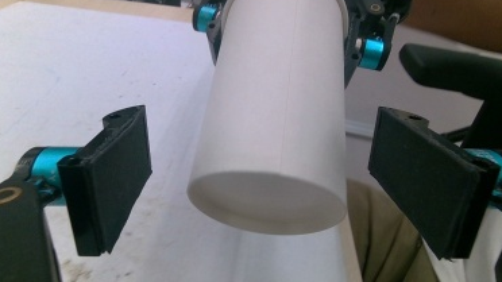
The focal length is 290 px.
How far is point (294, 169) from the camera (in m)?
0.092
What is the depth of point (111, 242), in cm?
7.5
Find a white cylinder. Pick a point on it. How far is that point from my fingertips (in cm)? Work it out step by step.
Where the fingertips would meet: pixel (260, 136), depth ≈ 11.2 cm
White cylinder: pixel (267, 188), depth ≈ 9.7 cm
Ahead = object depth - fingertip depth = 9.7 - 11.2 = -1.5 cm
Right of the fingertips ≈ 0.1 cm
Down from the fingertips ≈ 1.6 cm
Distance = sqrt(ahead^2 + right^2 + down^2) = sqrt((-1.5)^2 + 0.1^2 + 1.6^2) = 2.2 cm
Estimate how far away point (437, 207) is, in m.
0.073
